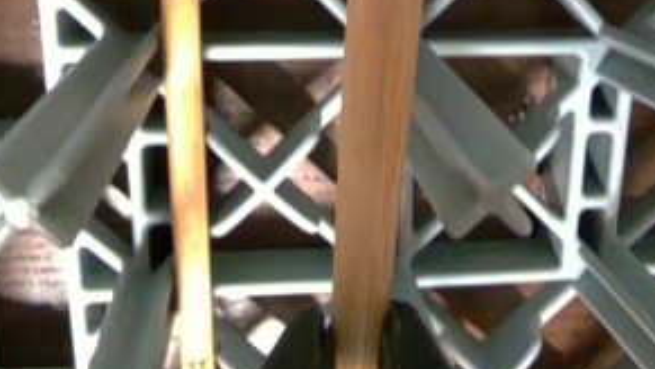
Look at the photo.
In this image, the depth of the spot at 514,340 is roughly 17cm.
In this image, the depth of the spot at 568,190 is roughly 16cm.
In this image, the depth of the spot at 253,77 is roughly 17cm.
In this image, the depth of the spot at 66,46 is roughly 15cm.
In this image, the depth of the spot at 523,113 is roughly 17cm.
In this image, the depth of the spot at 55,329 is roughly 18cm.
